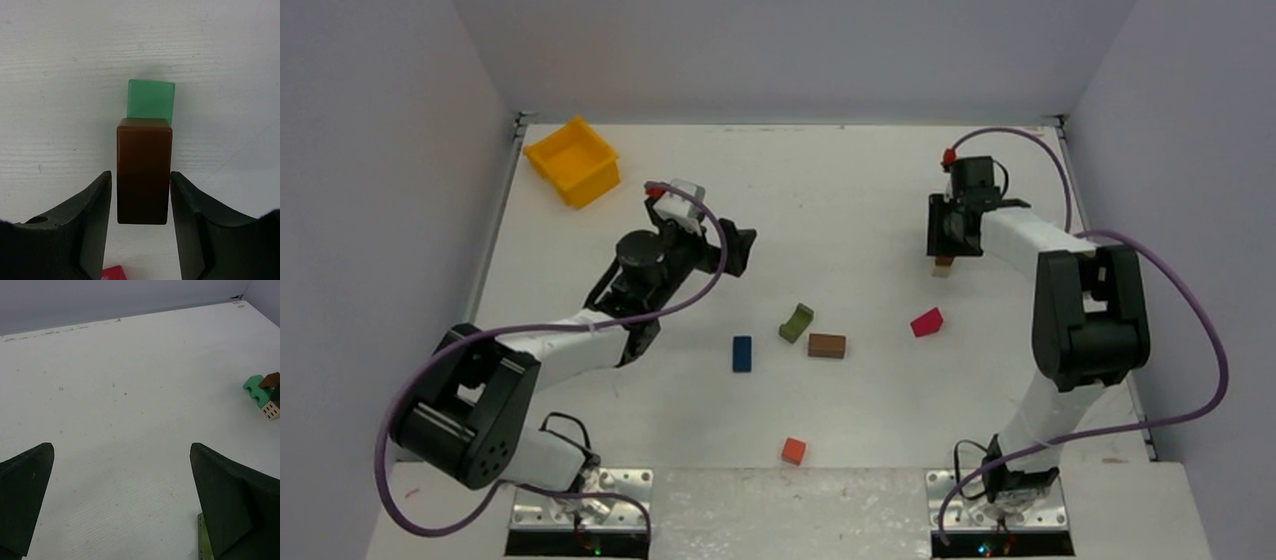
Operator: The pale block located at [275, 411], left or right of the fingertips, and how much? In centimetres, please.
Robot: right: 27.9 centimeters
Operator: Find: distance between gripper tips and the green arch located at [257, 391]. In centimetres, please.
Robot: 39.8 centimeters
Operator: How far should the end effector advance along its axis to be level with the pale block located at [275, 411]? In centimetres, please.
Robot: 21.4 centimeters
